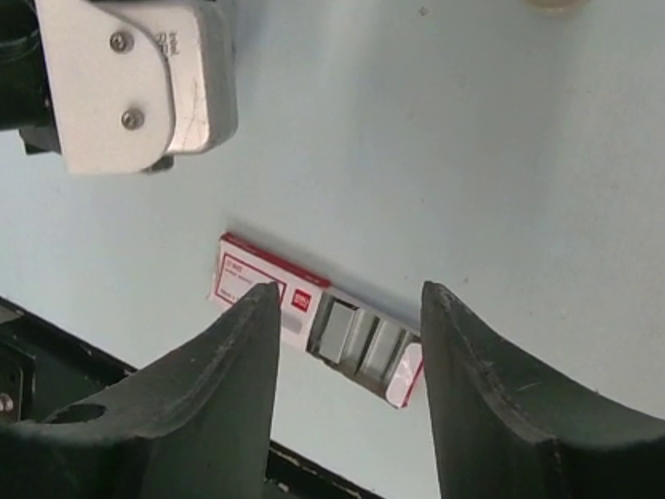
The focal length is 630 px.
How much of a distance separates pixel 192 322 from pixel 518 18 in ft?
0.812

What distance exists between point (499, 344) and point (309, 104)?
229 mm

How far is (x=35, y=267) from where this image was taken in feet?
1.445

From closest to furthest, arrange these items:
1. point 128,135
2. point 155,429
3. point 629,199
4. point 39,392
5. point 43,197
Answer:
point 155,429 < point 128,135 < point 629,199 < point 43,197 < point 39,392

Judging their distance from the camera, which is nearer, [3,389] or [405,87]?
[405,87]

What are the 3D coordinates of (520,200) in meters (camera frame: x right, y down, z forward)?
(0.082, -0.021, 0.271)

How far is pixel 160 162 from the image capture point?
0.581 ft

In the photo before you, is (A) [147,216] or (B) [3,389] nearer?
(A) [147,216]

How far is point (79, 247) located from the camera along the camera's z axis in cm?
41.5

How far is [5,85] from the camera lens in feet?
0.675

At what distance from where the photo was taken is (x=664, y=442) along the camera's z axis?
3.9 centimetres

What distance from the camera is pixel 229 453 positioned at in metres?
0.090

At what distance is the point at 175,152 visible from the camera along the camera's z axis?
175 millimetres

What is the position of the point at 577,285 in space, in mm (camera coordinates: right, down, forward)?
(106, 15, 267)

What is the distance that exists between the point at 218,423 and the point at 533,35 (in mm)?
227

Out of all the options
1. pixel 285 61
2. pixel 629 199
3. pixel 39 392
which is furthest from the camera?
pixel 39 392

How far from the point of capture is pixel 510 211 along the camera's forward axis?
0.898ft

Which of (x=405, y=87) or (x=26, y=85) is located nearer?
(x=26, y=85)

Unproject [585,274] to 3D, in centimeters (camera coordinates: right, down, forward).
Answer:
(10.9, 1.1, 26.4)

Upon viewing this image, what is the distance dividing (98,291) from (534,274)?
0.281 metres

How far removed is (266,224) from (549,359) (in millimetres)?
158

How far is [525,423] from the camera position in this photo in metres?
0.069

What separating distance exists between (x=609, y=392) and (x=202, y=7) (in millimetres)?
226
